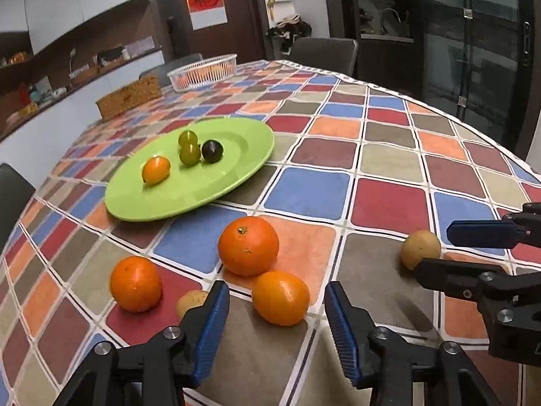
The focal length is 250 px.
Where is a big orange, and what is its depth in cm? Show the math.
Location: (249, 243)
Edges: (221, 259), (276, 233)
Span in the image = sqrt((276 - 221)**2 + (259 - 233)**2) = 61 px
True span ~ 3.8 cm
Distance = focal length * true span / span in the image = 250 * 3.8 / 61 = 15.6 cm
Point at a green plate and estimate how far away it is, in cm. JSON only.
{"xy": [247, 141], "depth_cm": 28.7}
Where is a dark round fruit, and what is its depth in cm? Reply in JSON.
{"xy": [211, 150], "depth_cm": 26.3}
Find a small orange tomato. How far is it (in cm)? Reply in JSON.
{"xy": [156, 169], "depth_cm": 24.8}
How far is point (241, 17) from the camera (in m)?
1.673
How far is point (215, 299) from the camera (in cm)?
10.2
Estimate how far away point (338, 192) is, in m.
0.213
